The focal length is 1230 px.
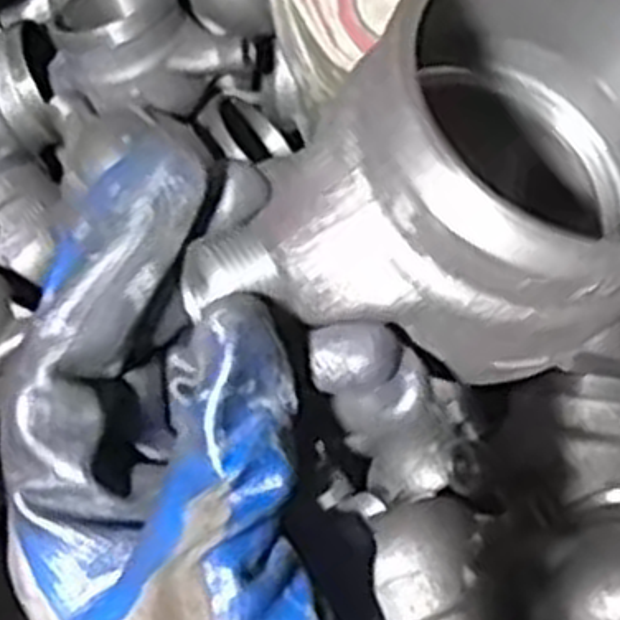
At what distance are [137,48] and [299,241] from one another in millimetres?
483

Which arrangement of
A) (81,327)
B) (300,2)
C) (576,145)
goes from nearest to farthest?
(81,327), (576,145), (300,2)

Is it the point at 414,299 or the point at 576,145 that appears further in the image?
the point at 576,145

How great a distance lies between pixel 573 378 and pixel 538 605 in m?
0.12

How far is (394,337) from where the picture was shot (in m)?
0.26

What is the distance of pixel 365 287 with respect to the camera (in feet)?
0.85

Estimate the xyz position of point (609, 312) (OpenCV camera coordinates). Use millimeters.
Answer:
(64, 1, 264)

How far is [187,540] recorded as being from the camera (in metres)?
0.24

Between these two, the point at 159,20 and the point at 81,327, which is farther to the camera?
the point at 159,20

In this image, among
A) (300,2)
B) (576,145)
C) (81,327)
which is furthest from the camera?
(300,2)

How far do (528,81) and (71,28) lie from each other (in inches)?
18.87

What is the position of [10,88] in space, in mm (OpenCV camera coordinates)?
(-178, -132, 728)

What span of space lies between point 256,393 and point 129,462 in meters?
0.04

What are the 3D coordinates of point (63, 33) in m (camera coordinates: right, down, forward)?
(-0.143, -0.160, 0.707)

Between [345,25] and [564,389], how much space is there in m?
0.24

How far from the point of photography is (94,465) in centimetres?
25.4

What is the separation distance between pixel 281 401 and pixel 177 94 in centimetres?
49.3

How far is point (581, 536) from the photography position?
1.775 feet

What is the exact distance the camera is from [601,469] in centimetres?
57.8

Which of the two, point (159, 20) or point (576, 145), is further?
point (159, 20)

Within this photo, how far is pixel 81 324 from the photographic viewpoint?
252 millimetres

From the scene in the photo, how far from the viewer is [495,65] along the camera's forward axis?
305mm

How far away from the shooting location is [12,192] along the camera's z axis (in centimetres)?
72.2
